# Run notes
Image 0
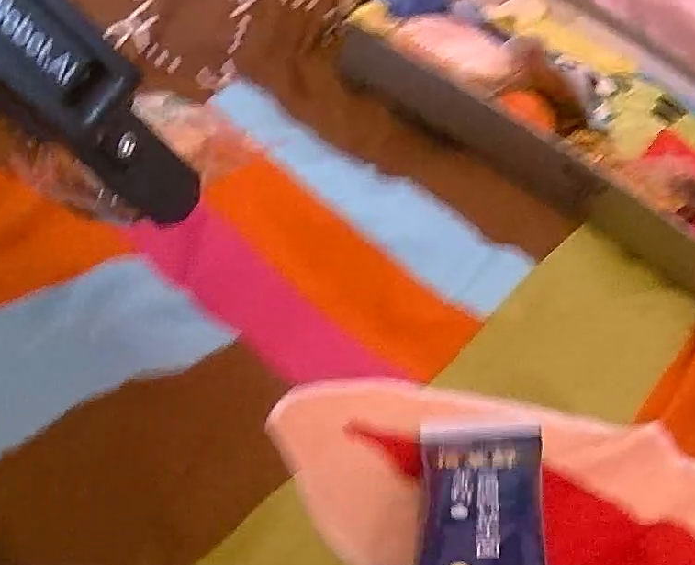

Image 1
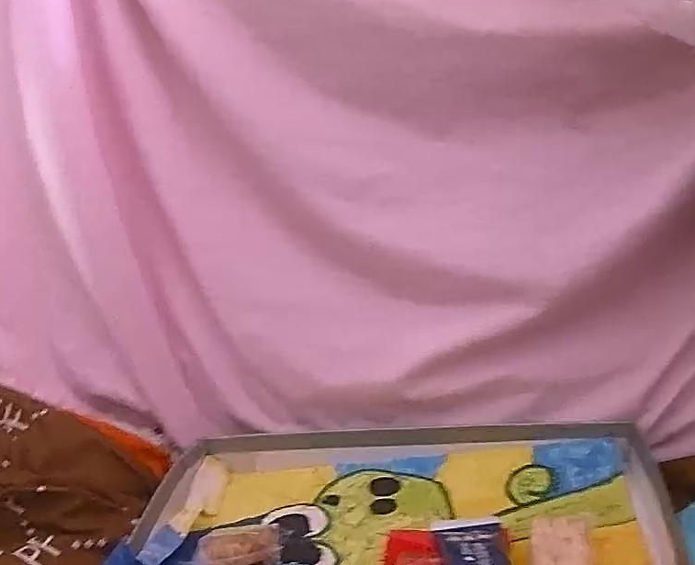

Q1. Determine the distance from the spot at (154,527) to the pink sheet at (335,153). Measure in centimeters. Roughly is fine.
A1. Approximately 31 cm

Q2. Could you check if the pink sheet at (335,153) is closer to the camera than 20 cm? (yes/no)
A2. No

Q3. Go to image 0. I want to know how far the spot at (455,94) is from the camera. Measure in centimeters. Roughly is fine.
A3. Approximately 35 cm

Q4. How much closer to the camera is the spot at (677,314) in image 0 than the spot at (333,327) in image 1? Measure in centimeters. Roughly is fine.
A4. 23 cm

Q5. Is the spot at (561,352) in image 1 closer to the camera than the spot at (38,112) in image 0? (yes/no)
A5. No

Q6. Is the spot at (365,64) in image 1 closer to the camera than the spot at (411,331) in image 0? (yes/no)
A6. No

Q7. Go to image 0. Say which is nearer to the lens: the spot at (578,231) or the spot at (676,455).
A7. The spot at (676,455)

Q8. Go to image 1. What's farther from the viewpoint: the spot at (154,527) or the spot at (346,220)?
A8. The spot at (346,220)

